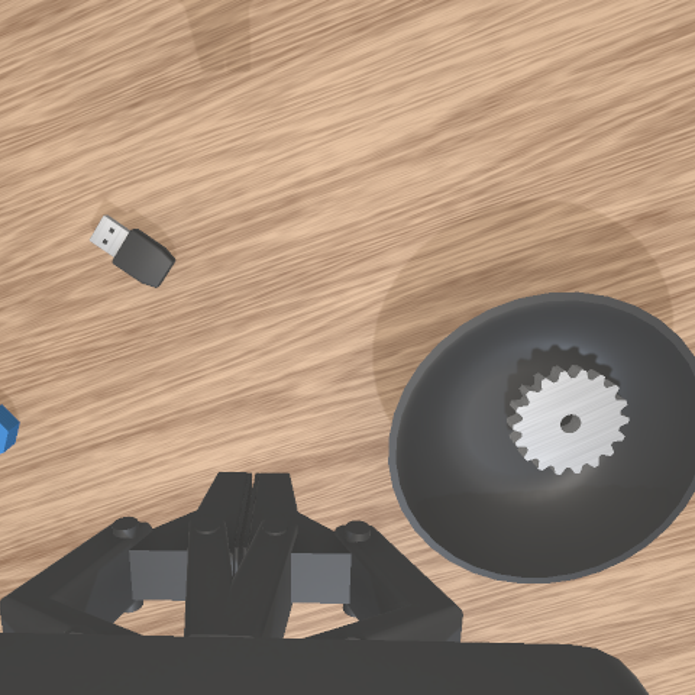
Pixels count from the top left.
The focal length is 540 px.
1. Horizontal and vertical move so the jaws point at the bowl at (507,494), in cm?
Right 10.2cm, then down 5.6cm
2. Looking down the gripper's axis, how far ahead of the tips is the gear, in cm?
9.1cm
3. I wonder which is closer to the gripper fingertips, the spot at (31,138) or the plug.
The plug
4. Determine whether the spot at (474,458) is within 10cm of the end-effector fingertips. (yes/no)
No
